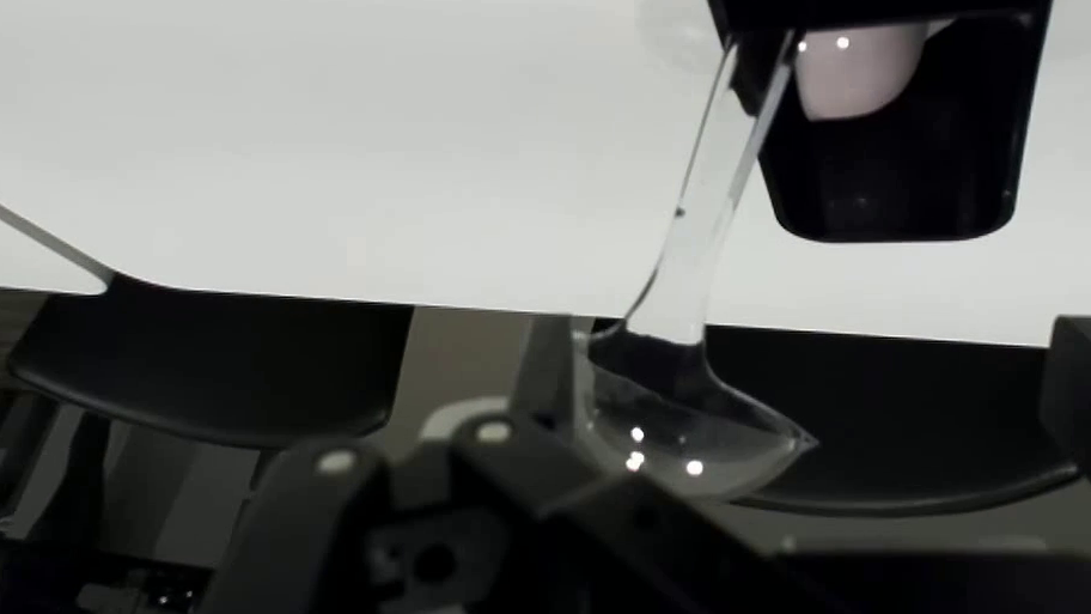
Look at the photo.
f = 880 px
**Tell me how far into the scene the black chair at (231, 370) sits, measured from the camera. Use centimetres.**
93.2 centimeters

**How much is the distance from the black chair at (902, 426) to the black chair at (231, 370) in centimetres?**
68.3 centimeters

